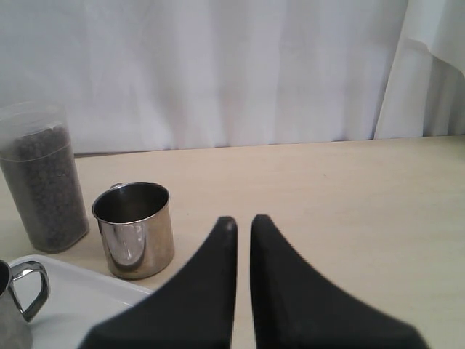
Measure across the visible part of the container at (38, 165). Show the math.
Physical span: about 18.7 cm
Opposite edges: (25, 102), (56, 252)
Span in pixels = sqrt((56 - 25)^2 + (252 - 102)^2) = 153 px
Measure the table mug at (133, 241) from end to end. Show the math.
Physical span: about 11.0 cm
Opposite edges: (129, 183), (137, 278)
Span in pixels = sqrt((137 - 129)^2 + (278 - 183)^2) = 95 px
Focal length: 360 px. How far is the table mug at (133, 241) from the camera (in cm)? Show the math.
Distance = focal length * physical span / span in pixels = 360 * 11.0 / 95 = 41.7 cm
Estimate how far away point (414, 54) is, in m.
0.666
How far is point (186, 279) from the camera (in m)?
0.076
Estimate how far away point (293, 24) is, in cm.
62.7
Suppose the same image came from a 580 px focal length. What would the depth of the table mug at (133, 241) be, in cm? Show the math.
Distance = focal length * physical span / span in pixels = 580 * 11.0 / 95 = 67.2 cm
